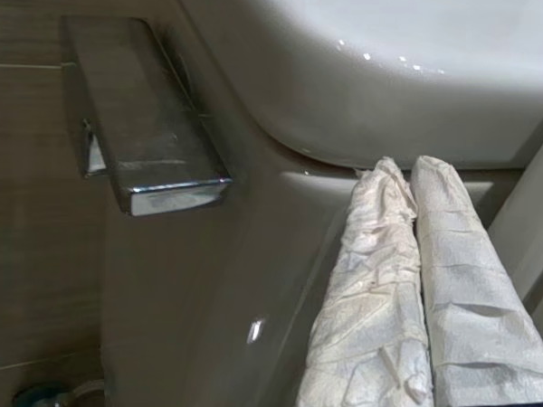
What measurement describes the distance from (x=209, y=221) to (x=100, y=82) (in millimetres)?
48

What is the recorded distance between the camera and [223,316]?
175 mm

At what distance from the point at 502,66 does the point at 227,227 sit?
3.17 inches

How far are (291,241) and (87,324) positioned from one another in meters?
0.47

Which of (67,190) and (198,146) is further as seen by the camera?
(67,190)

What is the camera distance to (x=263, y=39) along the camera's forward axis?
12.4 centimetres

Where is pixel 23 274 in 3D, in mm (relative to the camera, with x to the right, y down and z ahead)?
(-194, 57, 492)

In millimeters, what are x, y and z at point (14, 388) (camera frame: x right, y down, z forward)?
(-243, 178, 596)

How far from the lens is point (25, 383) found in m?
0.59

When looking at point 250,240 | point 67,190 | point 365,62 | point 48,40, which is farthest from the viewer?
point 67,190

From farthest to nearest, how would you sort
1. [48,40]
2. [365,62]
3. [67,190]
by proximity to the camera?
[67,190]
[48,40]
[365,62]

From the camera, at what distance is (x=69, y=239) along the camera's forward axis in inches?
19.03

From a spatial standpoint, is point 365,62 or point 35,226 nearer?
point 365,62

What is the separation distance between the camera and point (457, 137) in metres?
0.13

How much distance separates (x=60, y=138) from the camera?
414 millimetres

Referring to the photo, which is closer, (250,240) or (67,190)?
(250,240)

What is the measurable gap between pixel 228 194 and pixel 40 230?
351 mm

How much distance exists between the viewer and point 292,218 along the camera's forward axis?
136 millimetres

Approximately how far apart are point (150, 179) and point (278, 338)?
0.06 metres

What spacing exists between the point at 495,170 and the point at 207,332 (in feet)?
0.34

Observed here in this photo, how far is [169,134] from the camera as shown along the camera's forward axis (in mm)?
155

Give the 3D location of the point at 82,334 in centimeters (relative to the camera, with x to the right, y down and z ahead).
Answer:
(-17.4, 12.3, 57.4)

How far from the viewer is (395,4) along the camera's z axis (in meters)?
0.13
